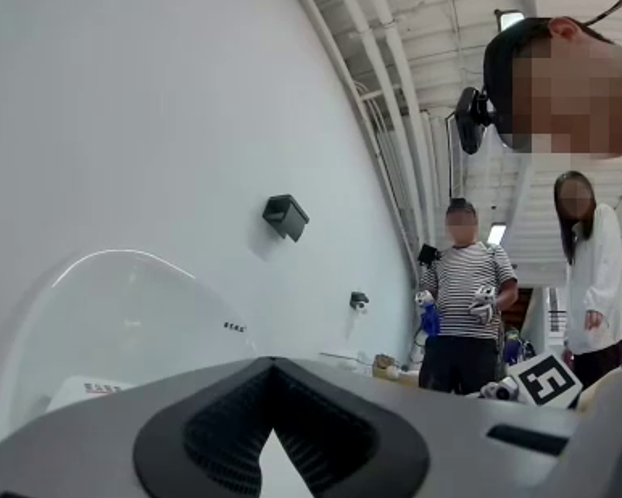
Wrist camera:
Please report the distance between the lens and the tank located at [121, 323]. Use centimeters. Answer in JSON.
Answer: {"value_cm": 23.1}
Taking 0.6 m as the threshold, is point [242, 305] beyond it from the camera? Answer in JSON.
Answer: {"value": true}
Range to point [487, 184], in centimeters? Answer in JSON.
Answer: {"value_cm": 238.9}
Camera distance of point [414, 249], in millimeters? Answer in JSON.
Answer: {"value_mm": 3510}
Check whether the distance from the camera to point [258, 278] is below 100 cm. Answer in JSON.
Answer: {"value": true}
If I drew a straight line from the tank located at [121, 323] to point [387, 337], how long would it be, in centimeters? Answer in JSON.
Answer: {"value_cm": 234.0}
